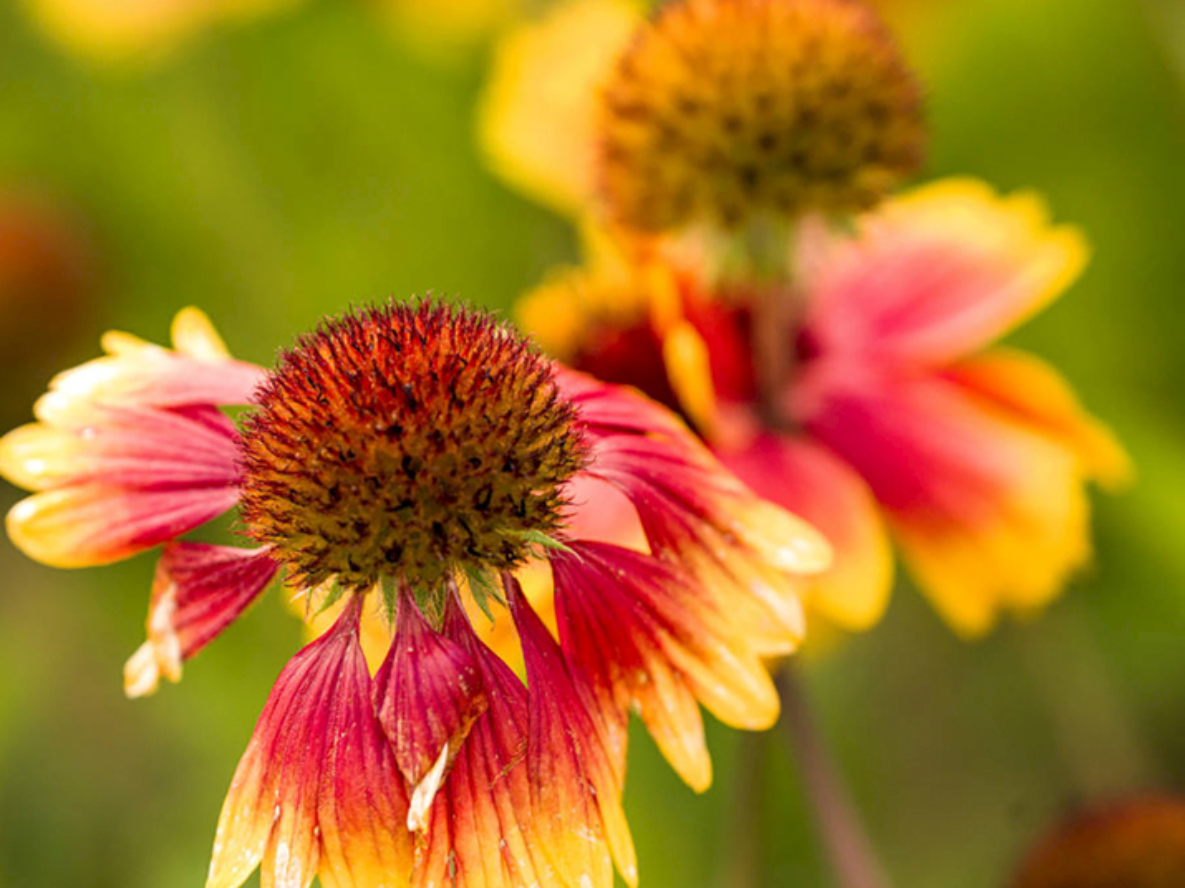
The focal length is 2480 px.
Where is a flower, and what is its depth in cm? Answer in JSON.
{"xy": [420, 539], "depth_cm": 15.9}
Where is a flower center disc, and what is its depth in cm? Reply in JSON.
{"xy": [408, 448], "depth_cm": 16.0}
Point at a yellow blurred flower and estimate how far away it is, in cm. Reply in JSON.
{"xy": [806, 284], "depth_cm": 20.4}
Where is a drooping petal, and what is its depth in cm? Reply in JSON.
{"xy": [501, 817], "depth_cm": 15.8}
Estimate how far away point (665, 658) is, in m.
0.17
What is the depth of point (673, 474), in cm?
16.9
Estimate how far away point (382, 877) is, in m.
0.16
